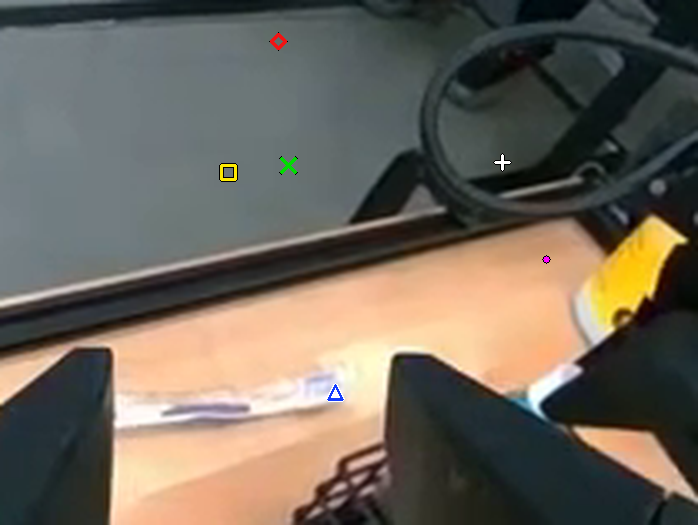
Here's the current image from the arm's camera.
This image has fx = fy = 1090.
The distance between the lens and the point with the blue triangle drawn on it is 2 ft.
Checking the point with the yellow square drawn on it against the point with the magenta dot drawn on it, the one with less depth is the point with the magenta dot drawn on it.
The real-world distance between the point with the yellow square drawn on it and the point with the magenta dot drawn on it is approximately 4 ft.
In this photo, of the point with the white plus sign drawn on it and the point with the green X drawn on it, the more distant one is the point with the white plus sign drawn on it.
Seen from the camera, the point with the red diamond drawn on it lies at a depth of 8 ft.
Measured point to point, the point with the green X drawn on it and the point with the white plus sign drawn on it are 2 ft apart.
